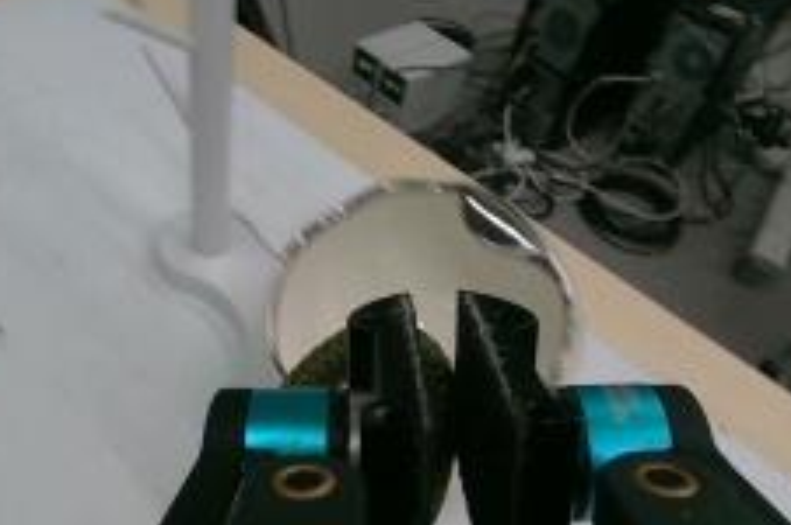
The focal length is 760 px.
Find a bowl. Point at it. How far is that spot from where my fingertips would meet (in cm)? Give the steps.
Where the fingertips would meet: at (416, 376), depth: about 11.2 cm
Bowl: at (386, 218), depth: about 34.0 cm
Ahead = object depth - fingertip depth = 34.0 - 11.2 = 22.8 cm
Right of the fingertips: about 0.5 cm
Down from the fingertips: about -5.7 cm
Total distance = sqrt(ahead^2 + right^2 + down^2) = sqrt(22.8^2 + 0.5^2 + (-5.7)^2) = 23.5 cm
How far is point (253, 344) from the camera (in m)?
0.384
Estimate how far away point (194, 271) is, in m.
0.410
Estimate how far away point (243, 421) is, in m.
0.085
